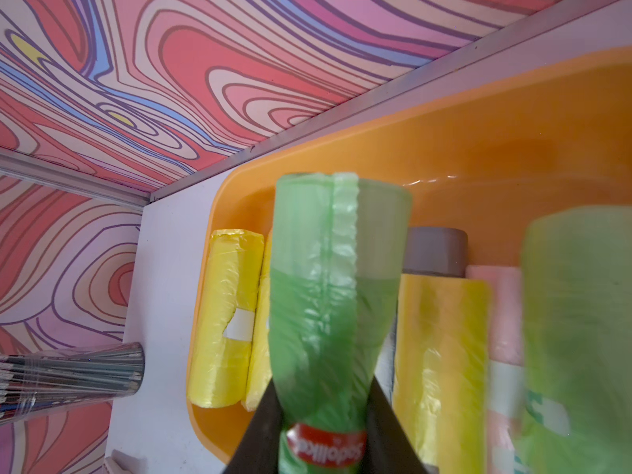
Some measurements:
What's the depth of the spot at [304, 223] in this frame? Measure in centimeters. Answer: 7.7 cm
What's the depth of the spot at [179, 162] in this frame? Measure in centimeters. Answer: 49.9 cm
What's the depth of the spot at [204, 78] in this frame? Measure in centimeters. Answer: 31.5 cm
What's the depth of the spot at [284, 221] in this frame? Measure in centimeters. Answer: 8.2 cm
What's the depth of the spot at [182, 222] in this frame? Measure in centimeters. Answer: 48.9 cm
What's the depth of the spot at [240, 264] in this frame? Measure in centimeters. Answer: 24.2 cm
